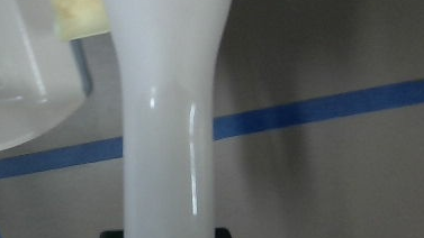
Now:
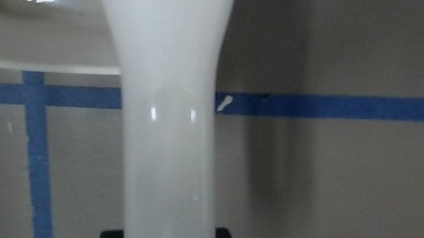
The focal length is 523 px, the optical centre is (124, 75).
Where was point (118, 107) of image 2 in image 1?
[44, 168]
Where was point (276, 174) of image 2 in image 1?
hidden
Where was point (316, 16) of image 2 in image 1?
hidden
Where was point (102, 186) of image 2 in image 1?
out of view
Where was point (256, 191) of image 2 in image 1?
hidden
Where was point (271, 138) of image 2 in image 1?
hidden
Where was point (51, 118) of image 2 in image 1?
out of view
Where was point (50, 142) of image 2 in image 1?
out of view
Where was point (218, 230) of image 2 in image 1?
on the gripper
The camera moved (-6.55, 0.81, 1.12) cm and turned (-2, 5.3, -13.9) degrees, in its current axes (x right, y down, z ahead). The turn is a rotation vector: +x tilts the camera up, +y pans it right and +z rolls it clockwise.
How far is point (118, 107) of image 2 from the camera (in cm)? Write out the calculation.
Match in image 1: (44, 168)
Lens distortion: small
With the camera's turn undone = (44, 168) rotated by (2, -5.3, 13.9) degrees = (-24, 123)
Shift in x = -24 - 118 = -142 px
Pixels from centre = -24 - 124 = -148 px
Depth = (focal length * move right - pixels from centre * move ahead) / shift = (523 * (-6.55) - (-148) * 1.12) / (-142) = (-3425.65 - (-165.76)) / (-142) = -3259.89 / (-142) = 23.0 cm
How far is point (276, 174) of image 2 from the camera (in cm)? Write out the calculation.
Match in image 1: hidden, so can't triangulate
Depth ≈ 22.2 cm
